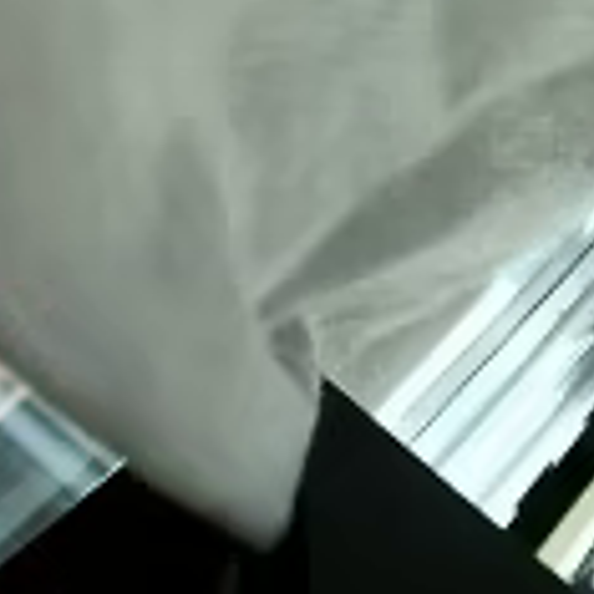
From where the picture was taken, pixel (581, 495) is about 0.815 m away.
In the real scene, pixel (530, 464) and pixel (535, 332) are separated by 0.138 m, point to point.
The distance between the camera and pixel (530, 464) comes out to 0.565 m.
The depth of pixel (530, 398) is 0.490 m.
Pixel (535, 332) appears at a camera distance of 0.444 m.
